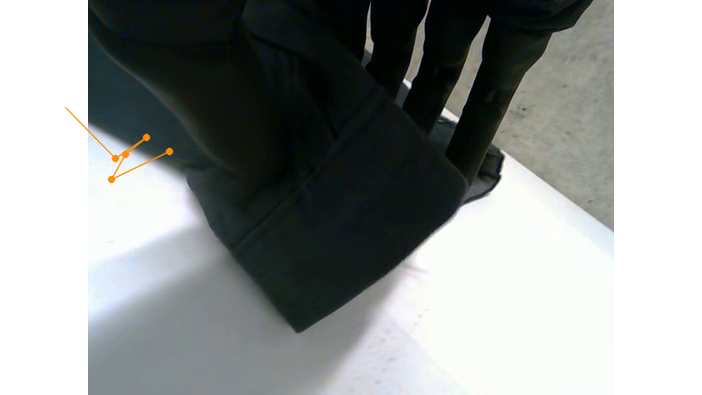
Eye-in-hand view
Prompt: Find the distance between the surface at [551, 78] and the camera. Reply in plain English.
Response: The camera is separated from the surface at [551, 78] by 0.542m.

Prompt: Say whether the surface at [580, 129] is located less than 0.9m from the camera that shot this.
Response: yes

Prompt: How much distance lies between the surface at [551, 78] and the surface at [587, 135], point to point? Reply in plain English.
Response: The surface at [551, 78] and the surface at [587, 135] are 0.115m apart.

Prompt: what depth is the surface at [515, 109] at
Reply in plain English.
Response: The estimated depth of the surface at [515, 109] from the camera is 0.583m.

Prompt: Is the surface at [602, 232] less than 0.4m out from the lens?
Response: no

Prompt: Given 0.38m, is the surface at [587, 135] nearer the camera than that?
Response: no

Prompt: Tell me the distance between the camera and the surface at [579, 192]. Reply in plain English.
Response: Measured from the camera, the surface at [579, 192] is 0.565m away.

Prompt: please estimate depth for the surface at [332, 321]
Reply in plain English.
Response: Seen from the camera, the surface at [332, 321] lies at a depth of 0.196m.

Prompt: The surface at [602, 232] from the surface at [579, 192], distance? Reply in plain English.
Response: The vector from the surface at [602, 232] to the surface at [579, 192] has a length of 0.094m.

